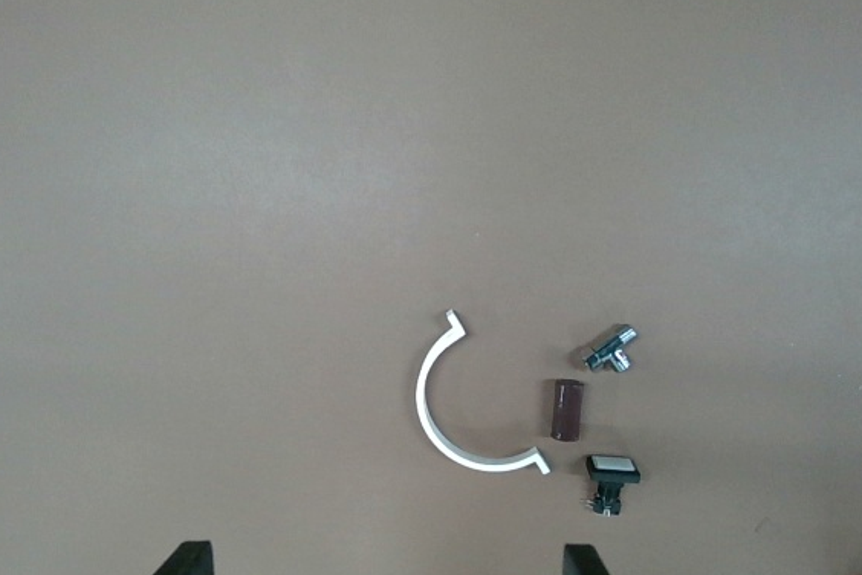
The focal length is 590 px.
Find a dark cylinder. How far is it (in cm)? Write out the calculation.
Position in the image: (567, 396)
Edges: (564, 441), (569, 380)
Span in pixels = √((569 - 564)² + (441 - 380)²) = 61 px
Physical span ≈ 6.4 cm
Distance = focal length × physical span / span in pixels = 590 × 6.4 / 61 = 61.9 cm
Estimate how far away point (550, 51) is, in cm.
57.5
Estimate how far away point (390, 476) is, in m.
0.663
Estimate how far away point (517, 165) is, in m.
0.596
